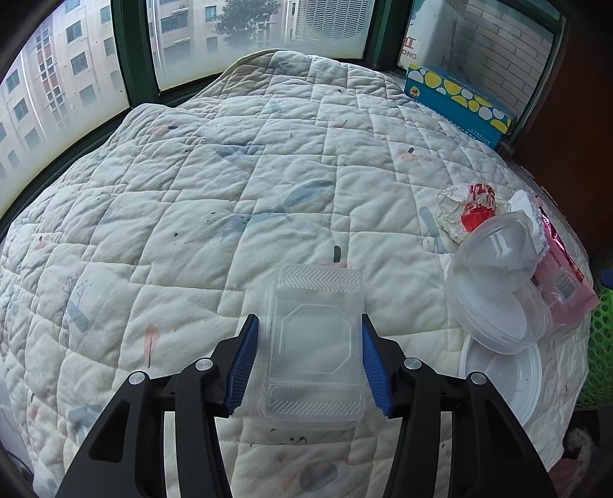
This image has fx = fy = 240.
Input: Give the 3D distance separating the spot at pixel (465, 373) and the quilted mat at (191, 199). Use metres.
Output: 0.248 m.
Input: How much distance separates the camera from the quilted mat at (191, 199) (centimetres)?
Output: 17.7 cm.
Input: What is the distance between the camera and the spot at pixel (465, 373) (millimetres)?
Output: 120 mm.
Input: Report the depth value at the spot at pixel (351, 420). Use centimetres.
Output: 10.0 cm.
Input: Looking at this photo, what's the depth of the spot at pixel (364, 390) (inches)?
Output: 4.4 in.
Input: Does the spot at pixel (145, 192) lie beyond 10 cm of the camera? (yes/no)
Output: Yes.
